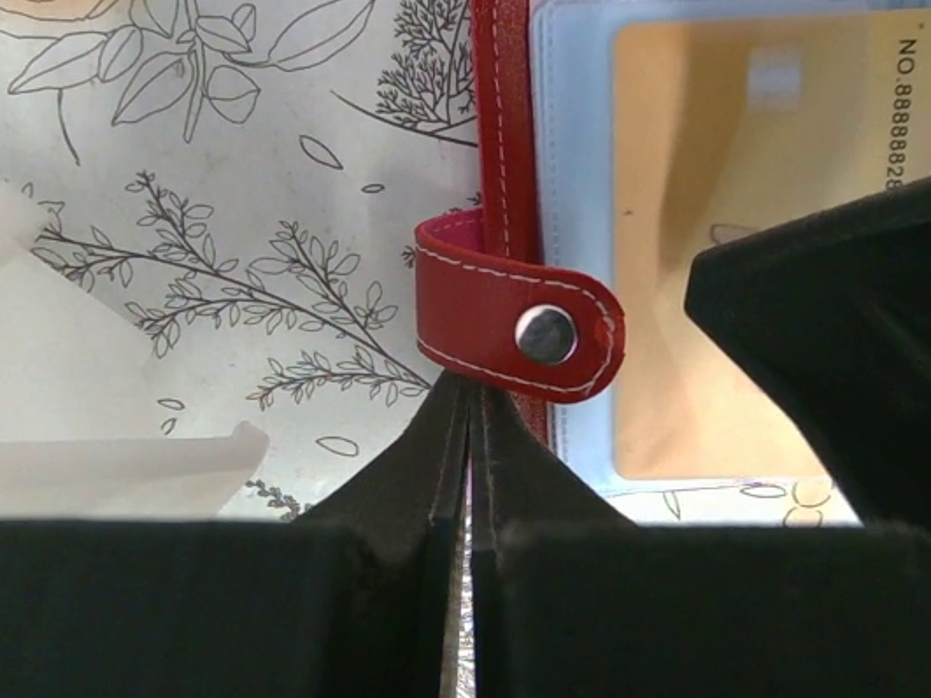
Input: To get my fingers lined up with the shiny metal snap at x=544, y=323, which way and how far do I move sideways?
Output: 1.2 cm right
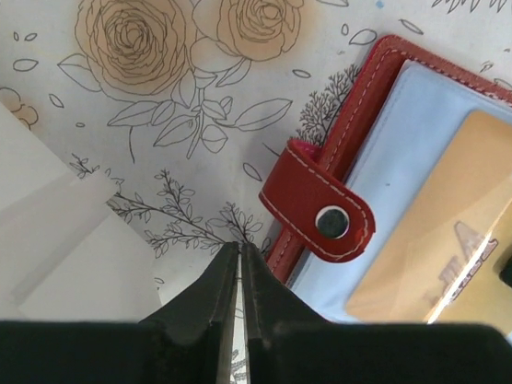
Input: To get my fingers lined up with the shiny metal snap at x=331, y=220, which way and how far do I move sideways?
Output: 2.7 cm right
